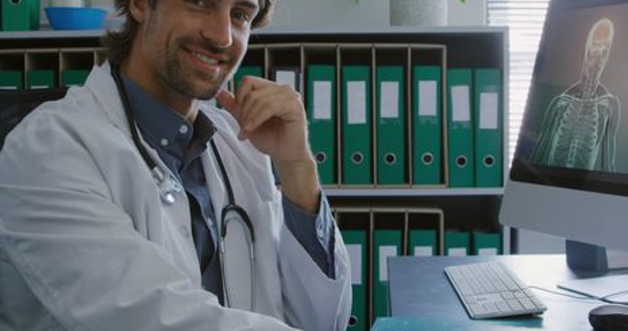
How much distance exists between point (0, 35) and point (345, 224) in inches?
47.6

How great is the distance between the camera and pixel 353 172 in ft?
7.36

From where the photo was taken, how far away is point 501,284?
1.25 metres

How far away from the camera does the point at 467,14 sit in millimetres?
2596

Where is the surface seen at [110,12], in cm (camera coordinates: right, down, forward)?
(-66, -50, 247)

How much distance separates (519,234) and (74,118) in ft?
5.57

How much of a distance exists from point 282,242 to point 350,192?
937 mm

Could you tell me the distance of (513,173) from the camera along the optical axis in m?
1.44

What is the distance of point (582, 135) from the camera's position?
1297 millimetres

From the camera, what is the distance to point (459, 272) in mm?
1382

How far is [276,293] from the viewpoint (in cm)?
128

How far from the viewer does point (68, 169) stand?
3.11 feet

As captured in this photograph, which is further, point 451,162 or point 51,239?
point 451,162

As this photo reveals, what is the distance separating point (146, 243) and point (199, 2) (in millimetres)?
548

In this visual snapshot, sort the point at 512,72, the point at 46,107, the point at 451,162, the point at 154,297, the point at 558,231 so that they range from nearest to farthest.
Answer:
the point at 154,297
the point at 46,107
the point at 558,231
the point at 451,162
the point at 512,72

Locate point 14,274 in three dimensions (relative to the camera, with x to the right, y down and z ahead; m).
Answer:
(-0.39, 0.14, 1.00)

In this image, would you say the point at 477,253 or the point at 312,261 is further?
the point at 477,253

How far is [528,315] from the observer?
113 cm

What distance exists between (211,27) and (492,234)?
4.18 feet

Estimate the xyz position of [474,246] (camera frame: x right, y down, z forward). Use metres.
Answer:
(0.48, 0.24, 2.25)

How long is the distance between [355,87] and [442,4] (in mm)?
385

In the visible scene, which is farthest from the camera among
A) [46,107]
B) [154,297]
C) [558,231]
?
[558,231]

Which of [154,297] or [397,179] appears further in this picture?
[397,179]
